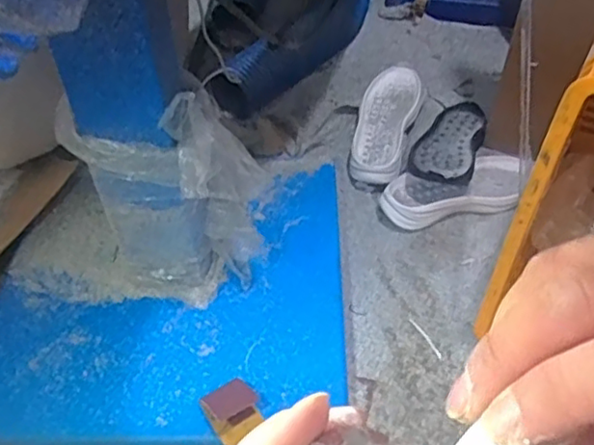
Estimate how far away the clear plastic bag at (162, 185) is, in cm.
81.1
